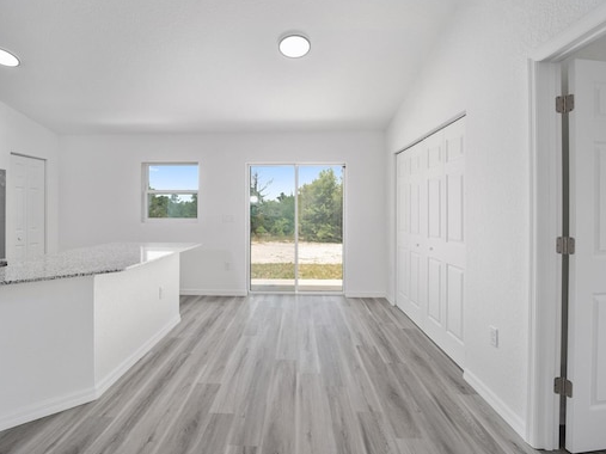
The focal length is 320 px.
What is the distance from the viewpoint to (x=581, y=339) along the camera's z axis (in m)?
1.77

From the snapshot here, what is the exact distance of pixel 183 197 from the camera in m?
4.93

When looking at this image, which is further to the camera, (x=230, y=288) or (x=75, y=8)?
(x=230, y=288)

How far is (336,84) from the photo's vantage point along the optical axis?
3557 mm

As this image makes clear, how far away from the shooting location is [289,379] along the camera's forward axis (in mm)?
2416

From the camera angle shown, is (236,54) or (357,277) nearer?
(236,54)

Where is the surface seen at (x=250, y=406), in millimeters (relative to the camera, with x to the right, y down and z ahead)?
(-343, 1149, 2054)

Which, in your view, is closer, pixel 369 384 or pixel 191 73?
pixel 369 384

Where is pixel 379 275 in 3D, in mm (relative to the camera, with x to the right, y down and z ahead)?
(1125, 719, 4874)

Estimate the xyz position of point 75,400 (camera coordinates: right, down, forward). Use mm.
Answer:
(-1465, 1118, 1993)

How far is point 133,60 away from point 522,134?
340 centimetres

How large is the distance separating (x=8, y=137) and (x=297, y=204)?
391 centimetres

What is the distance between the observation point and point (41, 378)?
6.18ft

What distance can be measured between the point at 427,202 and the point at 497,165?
1.29m

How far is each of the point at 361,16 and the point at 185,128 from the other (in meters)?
2.98

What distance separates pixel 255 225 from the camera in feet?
16.2

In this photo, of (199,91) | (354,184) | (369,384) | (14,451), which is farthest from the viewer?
(354,184)

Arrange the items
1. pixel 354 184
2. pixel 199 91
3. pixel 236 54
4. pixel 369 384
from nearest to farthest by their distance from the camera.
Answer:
1. pixel 369 384
2. pixel 236 54
3. pixel 199 91
4. pixel 354 184

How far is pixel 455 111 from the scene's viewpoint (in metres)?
2.69

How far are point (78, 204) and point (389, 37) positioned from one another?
16.0 feet

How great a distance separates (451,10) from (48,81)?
4.12 meters

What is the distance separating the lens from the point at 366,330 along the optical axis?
11.5 ft

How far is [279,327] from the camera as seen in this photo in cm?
351
